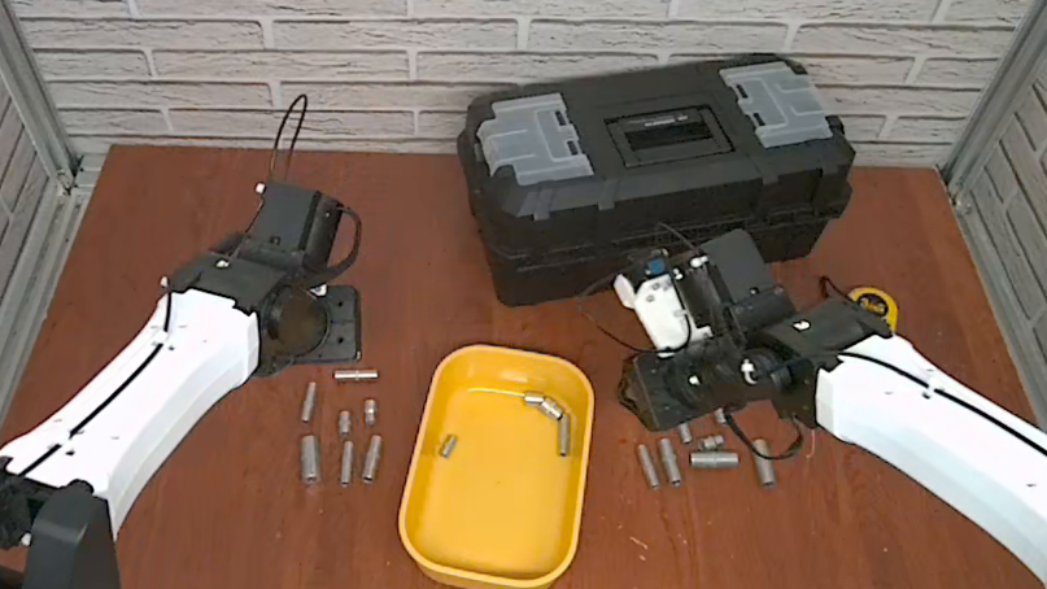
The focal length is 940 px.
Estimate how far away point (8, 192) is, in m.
1.145
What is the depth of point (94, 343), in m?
1.068
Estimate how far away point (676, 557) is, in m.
0.908
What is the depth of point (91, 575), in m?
0.455
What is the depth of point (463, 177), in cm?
110.4
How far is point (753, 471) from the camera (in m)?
0.957
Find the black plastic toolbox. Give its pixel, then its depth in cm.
(572, 186), 97.4 cm
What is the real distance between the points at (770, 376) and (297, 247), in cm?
34.6
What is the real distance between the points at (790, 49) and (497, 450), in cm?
60.0
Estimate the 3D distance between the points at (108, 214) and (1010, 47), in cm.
111.9
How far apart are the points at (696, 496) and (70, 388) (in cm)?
67.5
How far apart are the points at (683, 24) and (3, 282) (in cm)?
87.4
